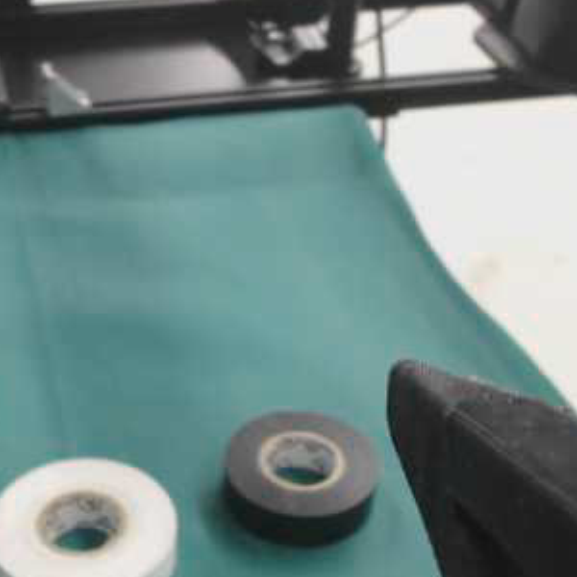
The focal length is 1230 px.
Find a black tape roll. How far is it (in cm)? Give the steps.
Location: (301, 468)
Endpoints: (227, 478), (377, 478)
Apparent size = 377 - 227 = 150 px
Real size ≈ 6.4 cm
Depth = focal length × real size / apparent size = 1230 × 6.4 / 150 = 52.5 cm
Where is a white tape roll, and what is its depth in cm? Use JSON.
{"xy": [81, 531], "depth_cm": 51.9}
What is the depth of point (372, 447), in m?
0.54
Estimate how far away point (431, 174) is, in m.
2.36
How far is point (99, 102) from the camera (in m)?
0.82
